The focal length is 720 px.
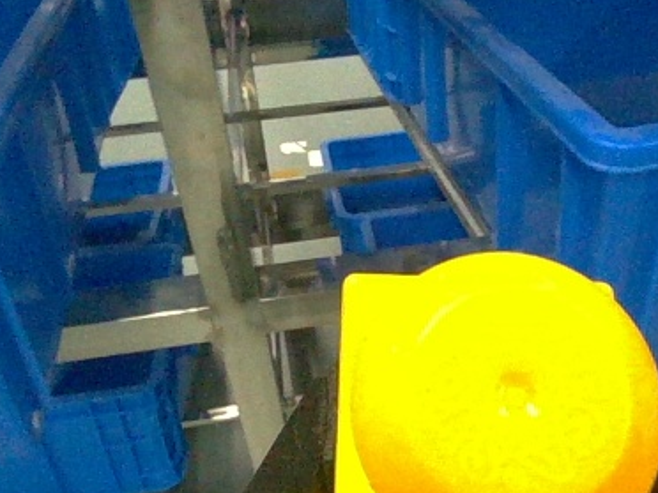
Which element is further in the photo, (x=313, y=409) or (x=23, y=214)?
(x=23, y=214)

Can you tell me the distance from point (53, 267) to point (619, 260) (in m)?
0.372

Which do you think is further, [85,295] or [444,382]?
[85,295]

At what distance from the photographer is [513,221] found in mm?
504

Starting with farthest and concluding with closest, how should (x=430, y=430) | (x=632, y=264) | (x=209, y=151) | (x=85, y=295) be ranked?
(x=85, y=295) > (x=209, y=151) > (x=632, y=264) > (x=430, y=430)

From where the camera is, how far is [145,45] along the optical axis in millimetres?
396

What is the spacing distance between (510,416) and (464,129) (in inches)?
21.83

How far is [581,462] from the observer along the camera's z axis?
6.3cm

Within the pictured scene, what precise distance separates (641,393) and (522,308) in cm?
1.3

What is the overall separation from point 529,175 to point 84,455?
25.32 inches

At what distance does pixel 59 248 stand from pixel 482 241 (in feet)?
1.045

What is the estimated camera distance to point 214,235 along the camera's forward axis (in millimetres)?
487

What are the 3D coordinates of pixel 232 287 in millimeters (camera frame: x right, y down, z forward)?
(-69, 29, 522)

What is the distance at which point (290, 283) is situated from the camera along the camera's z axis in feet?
1.807

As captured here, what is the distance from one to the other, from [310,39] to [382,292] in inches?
45.25

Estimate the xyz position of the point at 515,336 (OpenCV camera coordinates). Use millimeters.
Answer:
(17, 8, 65)

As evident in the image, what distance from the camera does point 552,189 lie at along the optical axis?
0.403 metres

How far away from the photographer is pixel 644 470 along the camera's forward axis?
65mm

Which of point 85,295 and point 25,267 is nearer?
point 25,267

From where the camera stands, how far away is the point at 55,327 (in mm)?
501

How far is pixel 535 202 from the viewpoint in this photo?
439 millimetres

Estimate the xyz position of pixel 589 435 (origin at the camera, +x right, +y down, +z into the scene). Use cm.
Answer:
(2.3, 1.7, 6.3)

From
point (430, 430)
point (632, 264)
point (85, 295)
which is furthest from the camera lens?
point (85, 295)
